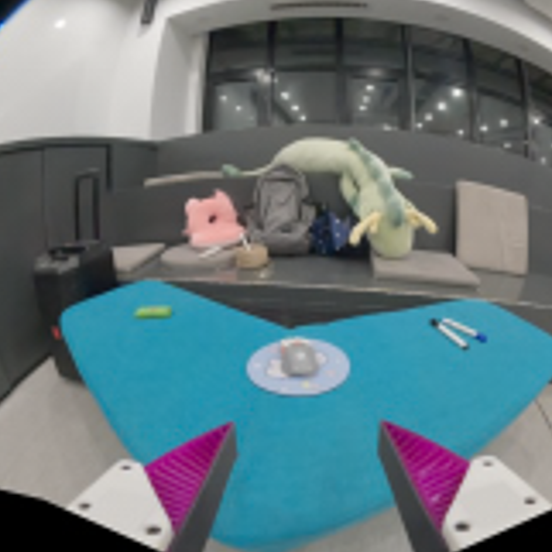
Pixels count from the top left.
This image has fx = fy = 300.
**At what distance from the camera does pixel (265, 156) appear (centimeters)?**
About 207 cm from the camera.

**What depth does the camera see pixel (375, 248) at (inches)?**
I'd say 51 in.

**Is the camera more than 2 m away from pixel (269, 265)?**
no

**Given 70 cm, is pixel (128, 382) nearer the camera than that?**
yes

